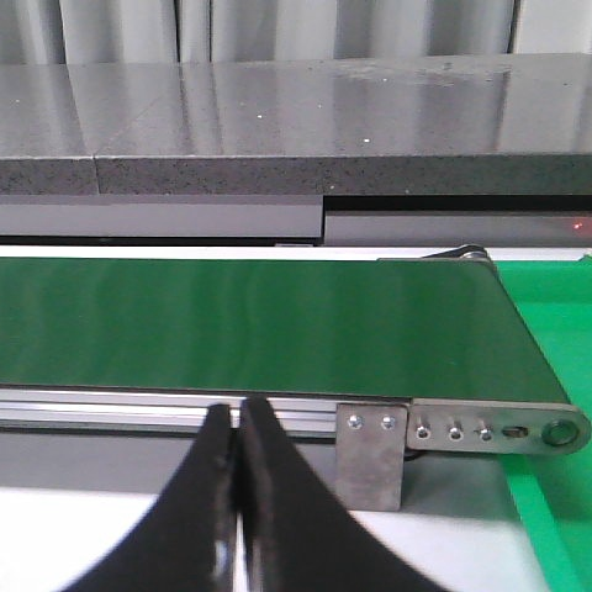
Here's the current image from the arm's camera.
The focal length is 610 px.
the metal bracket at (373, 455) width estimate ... 3.3 centimeters
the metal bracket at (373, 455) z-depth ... 30.1 centimeters
